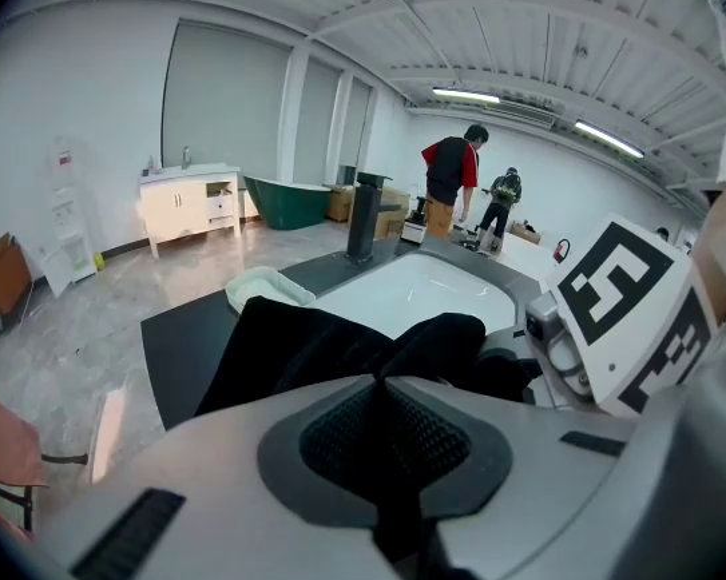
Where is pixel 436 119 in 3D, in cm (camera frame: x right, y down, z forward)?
(165.3, -394.0, 359.5)

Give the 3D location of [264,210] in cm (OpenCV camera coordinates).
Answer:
(-122.8, -96.1, 226.5)

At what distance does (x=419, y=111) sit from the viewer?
11.553 feet

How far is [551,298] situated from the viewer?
0.094 metres

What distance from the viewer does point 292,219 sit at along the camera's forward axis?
246.9 cm

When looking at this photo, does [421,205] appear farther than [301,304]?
Yes

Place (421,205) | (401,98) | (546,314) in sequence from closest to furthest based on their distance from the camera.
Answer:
1. (546,314)
2. (421,205)
3. (401,98)

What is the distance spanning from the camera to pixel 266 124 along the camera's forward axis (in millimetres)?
2112

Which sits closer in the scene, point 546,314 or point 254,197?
point 546,314

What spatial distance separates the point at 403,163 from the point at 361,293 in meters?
5.345

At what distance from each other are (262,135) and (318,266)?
9.768 ft

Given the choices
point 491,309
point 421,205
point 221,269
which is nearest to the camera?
point 491,309

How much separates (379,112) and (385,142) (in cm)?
67.1

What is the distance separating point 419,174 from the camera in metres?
4.395

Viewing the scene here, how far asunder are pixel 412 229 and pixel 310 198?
2371 mm

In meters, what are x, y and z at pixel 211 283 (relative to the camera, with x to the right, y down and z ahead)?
(-1.231, -0.034, 1.458)

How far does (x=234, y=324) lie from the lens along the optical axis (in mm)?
231

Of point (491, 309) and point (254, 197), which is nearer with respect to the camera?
point (491, 309)

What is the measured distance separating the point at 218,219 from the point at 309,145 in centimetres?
189.2

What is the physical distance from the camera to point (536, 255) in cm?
186.1

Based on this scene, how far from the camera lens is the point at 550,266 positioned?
1.654 metres

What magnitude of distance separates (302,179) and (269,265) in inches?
76.79

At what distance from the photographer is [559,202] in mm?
2785
